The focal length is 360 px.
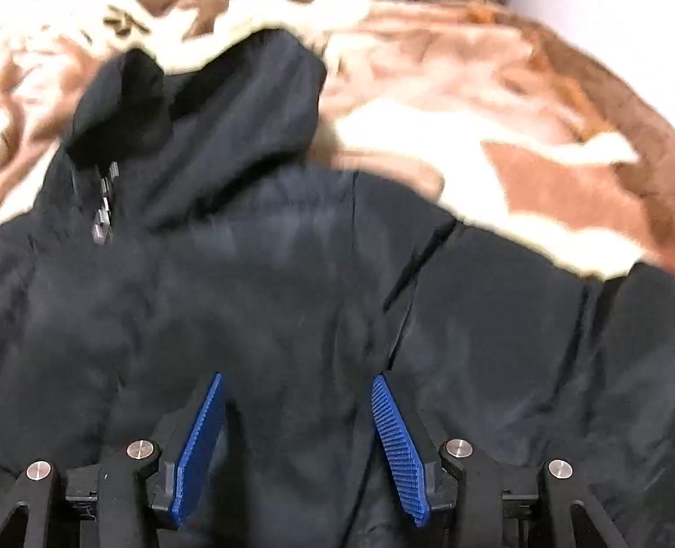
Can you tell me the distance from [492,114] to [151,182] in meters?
0.342

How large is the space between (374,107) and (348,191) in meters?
0.196

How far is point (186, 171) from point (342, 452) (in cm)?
18.5

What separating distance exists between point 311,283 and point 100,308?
0.358ft

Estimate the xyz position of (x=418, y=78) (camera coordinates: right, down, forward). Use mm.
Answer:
(111, -255, 411)

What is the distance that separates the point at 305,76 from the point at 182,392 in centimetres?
21.5

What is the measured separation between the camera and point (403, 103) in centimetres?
35.8

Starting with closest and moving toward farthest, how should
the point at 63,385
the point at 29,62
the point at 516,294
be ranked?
the point at 63,385
the point at 516,294
the point at 29,62

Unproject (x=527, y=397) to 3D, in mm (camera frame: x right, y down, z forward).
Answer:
(81, 50, 128)

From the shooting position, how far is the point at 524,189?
0.255 meters

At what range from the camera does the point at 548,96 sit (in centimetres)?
36.3

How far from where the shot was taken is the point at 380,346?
156 mm

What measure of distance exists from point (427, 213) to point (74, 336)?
197 mm

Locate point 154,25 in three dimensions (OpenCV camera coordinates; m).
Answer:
(-0.355, -0.522, 0.532)

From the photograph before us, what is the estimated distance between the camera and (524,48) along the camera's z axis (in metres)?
0.433

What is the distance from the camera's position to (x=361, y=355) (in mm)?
153

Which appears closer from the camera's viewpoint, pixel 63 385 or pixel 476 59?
pixel 63 385

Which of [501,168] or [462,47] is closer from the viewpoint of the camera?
[501,168]

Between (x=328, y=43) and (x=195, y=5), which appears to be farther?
(x=195, y=5)

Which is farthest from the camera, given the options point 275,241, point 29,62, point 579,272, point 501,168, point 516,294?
point 29,62

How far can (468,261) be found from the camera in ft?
0.577

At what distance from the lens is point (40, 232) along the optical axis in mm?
212

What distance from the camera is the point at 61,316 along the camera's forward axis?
14.5 centimetres
